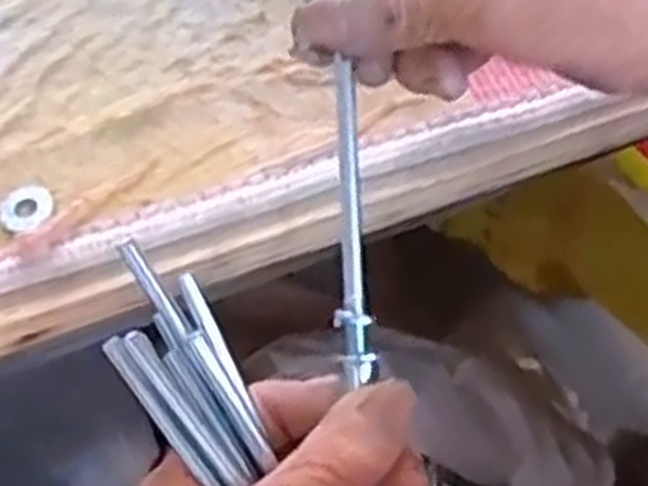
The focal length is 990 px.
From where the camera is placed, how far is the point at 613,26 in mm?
279

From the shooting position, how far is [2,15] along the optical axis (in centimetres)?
39.9

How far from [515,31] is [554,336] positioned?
570 mm

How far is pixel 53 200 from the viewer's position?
1.147 ft

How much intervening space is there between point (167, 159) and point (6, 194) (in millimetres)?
57

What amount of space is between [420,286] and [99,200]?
45.3 cm

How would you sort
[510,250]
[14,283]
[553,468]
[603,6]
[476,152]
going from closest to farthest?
[603,6] < [14,283] < [476,152] < [553,468] < [510,250]

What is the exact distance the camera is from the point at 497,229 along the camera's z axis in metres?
0.70

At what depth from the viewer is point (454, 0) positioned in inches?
11.15

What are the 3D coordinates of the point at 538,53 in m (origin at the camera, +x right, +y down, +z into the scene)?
(0.062, -0.055, 0.287)

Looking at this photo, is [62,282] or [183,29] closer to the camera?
[62,282]

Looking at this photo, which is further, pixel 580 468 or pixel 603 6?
pixel 580 468

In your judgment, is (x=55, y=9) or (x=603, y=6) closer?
(x=603, y=6)

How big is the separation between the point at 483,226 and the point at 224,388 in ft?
1.44

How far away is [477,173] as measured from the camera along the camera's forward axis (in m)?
0.37

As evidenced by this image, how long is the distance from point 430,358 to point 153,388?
0.38 m

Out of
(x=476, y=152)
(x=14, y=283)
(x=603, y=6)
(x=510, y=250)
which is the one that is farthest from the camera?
(x=510, y=250)

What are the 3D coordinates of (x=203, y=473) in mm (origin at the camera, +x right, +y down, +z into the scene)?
(-35, 68, 295)

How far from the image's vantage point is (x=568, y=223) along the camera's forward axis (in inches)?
27.48

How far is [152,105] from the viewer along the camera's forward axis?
37.1 cm

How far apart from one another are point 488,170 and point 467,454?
349 millimetres

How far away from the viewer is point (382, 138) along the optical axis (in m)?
0.36

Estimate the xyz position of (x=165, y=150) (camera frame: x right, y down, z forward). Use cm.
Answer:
(-5.7, -3.3, 36.0)
